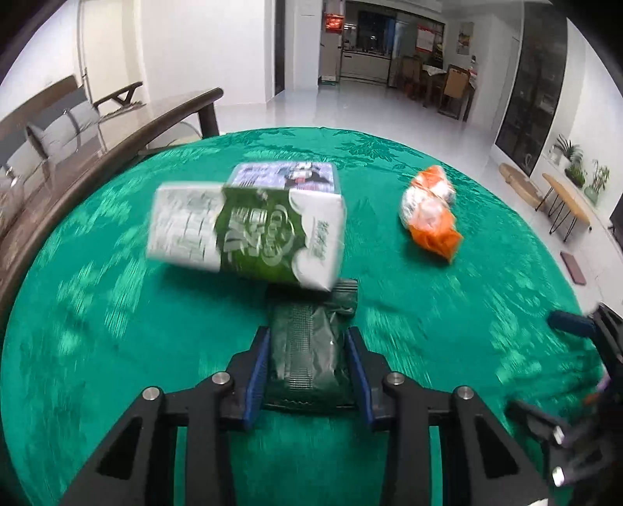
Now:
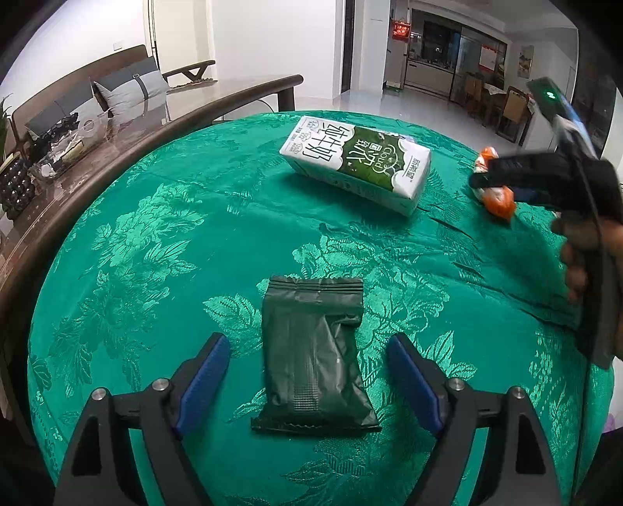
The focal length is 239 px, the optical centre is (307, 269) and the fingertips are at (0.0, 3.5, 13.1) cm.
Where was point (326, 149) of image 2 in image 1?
[196, 239]
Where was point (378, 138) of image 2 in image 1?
[258, 199]
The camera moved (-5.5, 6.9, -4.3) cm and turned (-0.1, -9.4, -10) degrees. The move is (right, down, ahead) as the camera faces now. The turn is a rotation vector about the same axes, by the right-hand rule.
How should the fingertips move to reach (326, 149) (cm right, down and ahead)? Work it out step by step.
Same point in image 1: (196, 239)
Lens distortion: too large to triangulate
Estimated depth ≈ 17.5 cm
Right of the camera ≈ 1.5 cm
Down from the camera ≈ -9.7 cm
Offset = (right, down, depth) − fingertips = (1.5, -9.7, 17.5) − (0.0, 3.5, 13.1) = (1.5, -13.2, 4.4) cm
Would closing now pinch that exact spot? no
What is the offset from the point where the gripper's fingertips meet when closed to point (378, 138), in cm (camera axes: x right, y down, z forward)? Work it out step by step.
Same point in image 1: (258, 199)
Lens distortion: too large to triangulate
Estimated depth ≈ 15.9 cm
Right of the camera ≈ 5.5 cm
Down from the camera ≈ -10.1 cm
Offset = (right, down, depth) − fingertips = (5.5, -10.1, 15.9) − (0.0, 3.5, 13.1) = (5.5, -13.6, 2.8) cm
Would closing now pinch that exact spot? no
